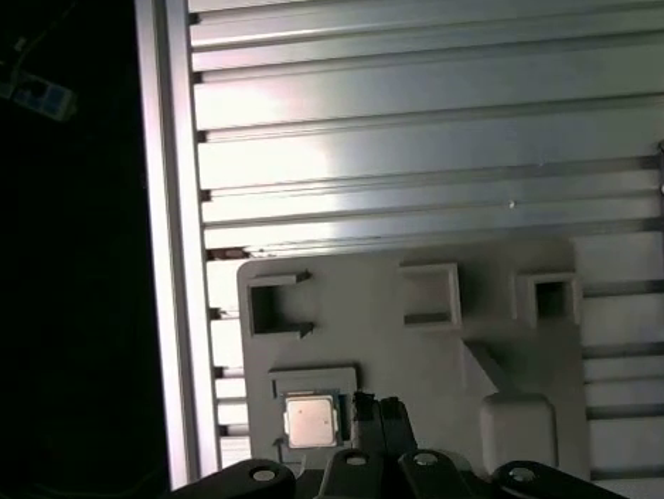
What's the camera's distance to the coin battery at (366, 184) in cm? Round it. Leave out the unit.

Not in frame.

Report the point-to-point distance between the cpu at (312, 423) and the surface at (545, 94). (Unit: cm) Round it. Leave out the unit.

26

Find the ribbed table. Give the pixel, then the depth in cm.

(473, 80), 36 cm

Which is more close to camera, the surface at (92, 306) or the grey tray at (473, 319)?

grey tray at (473, 319)

